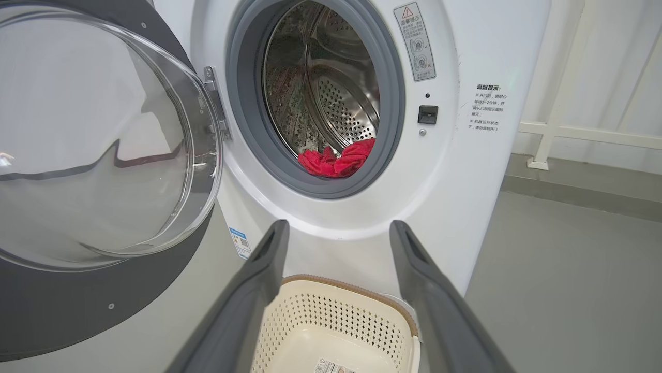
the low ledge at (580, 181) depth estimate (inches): 33.4
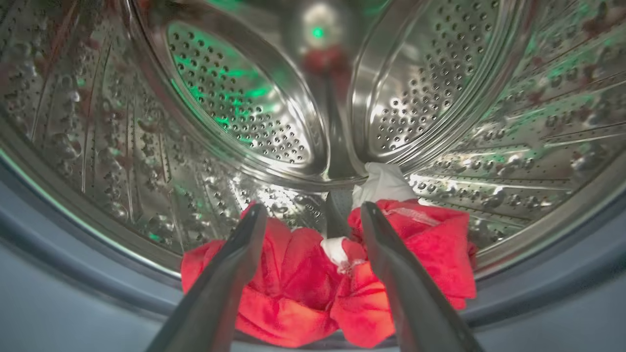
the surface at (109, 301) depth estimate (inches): 5.6
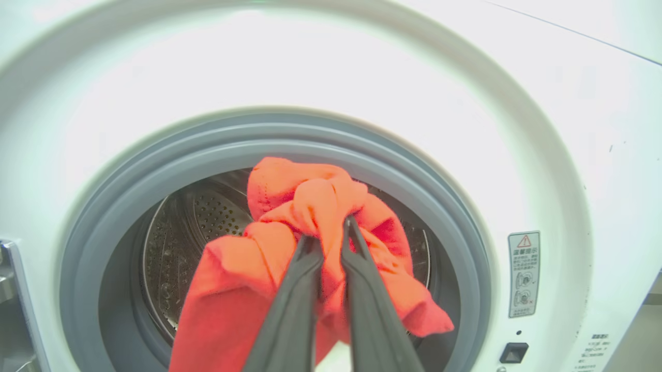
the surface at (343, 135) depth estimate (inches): 6.2
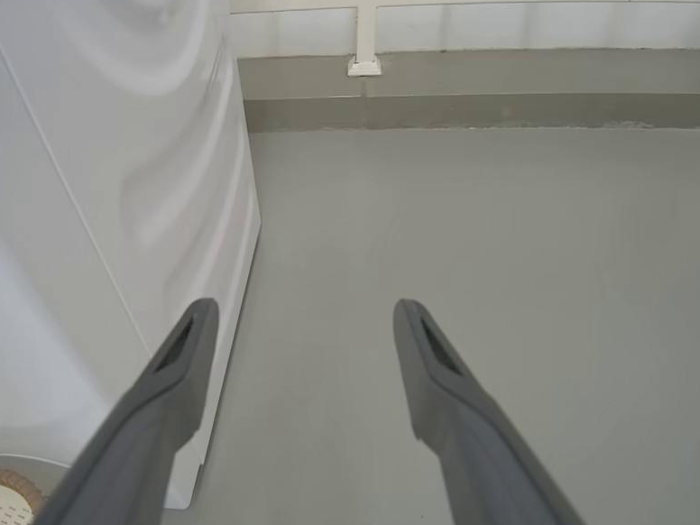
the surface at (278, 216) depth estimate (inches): 27.2
